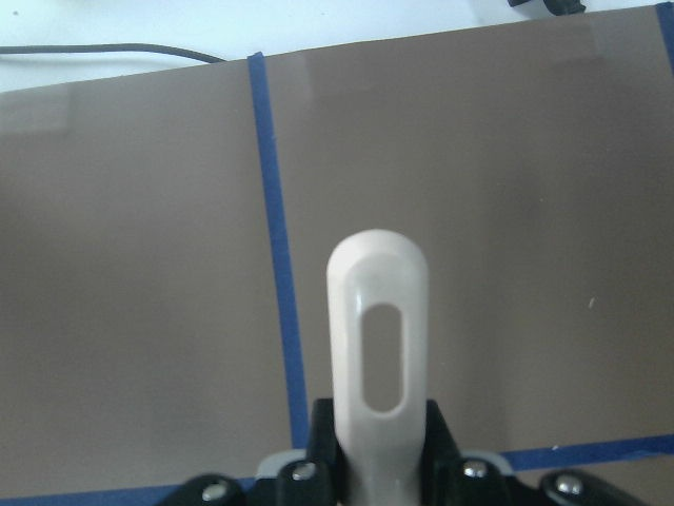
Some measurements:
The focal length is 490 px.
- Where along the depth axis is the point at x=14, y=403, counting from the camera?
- 27.0 centimeters
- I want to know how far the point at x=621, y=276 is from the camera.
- 25.7 centimeters
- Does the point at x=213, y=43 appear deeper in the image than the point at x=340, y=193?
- yes
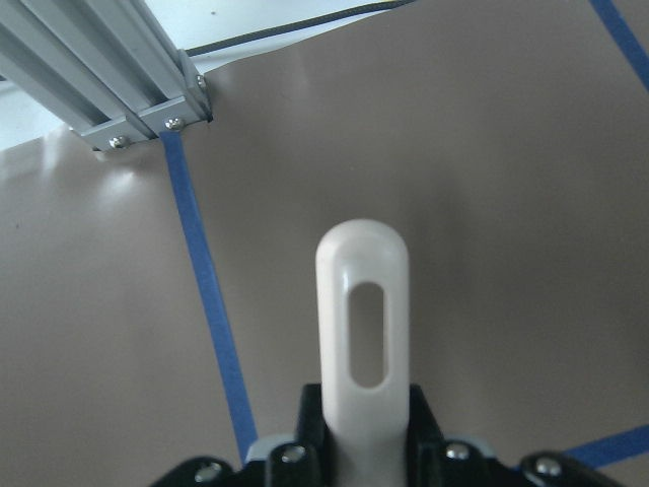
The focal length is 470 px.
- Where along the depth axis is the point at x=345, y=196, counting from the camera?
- 23.9 centimeters
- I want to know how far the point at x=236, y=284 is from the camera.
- 23.5 centimeters
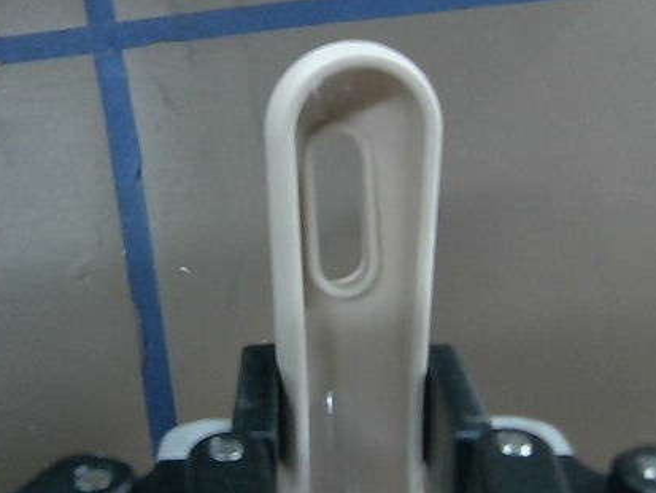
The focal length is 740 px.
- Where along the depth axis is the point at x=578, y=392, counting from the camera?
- 27.9 centimeters
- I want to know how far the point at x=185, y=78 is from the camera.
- 26.2 centimeters
